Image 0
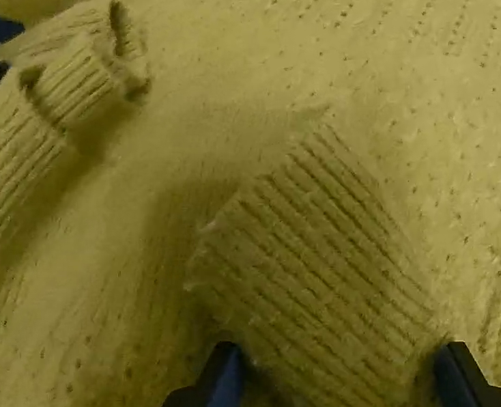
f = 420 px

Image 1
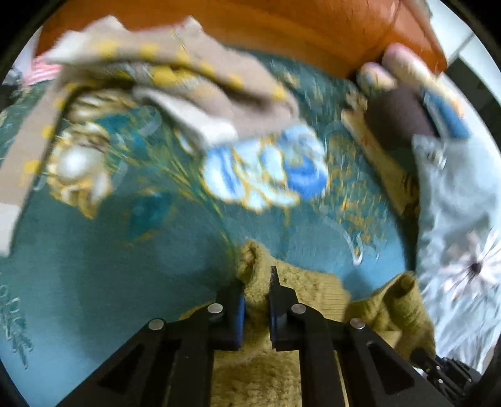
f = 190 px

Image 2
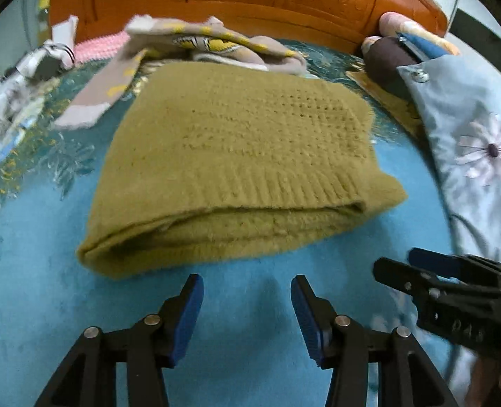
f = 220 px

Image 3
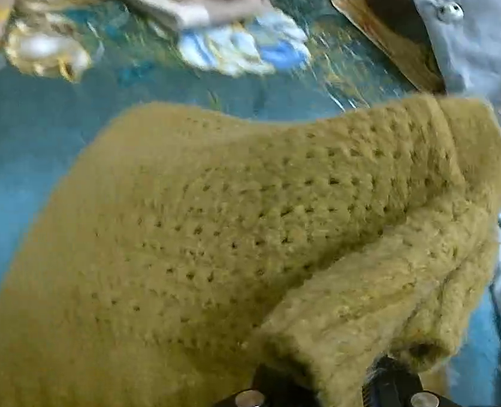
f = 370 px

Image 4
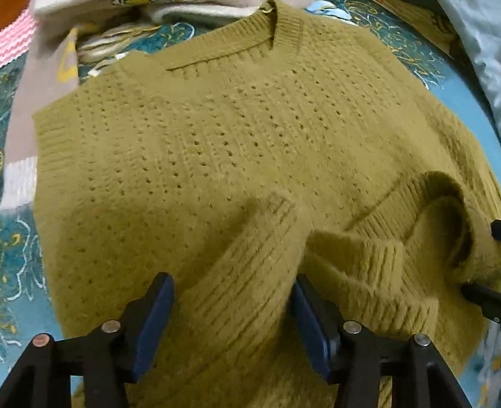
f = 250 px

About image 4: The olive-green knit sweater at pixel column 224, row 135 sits 177mm from the camera.
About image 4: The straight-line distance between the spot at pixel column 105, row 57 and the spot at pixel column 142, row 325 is 286mm.
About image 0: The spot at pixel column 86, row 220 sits 160mm from the camera.
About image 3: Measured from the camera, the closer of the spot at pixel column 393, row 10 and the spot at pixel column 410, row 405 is the spot at pixel column 410, row 405.
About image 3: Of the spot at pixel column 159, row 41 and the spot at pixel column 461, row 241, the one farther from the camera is the spot at pixel column 159, row 41.
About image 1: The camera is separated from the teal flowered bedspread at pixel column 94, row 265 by 111mm.
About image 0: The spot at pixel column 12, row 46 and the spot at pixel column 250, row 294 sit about 145mm from each other.
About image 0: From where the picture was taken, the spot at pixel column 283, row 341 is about 105mm away.
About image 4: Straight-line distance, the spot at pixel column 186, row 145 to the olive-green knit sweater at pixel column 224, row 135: 29mm.
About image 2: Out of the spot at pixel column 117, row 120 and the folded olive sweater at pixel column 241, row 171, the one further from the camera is the spot at pixel column 117, row 120.
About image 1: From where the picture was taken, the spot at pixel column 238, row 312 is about 76mm away.
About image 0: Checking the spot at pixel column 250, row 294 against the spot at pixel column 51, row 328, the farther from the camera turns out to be the spot at pixel column 51, row 328.
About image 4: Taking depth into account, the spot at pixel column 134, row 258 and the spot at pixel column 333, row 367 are 124mm apart.
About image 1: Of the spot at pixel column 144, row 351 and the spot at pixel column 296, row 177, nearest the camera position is the spot at pixel column 144, row 351.
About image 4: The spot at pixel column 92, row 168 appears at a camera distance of 155mm.
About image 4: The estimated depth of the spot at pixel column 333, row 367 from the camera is 63mm.
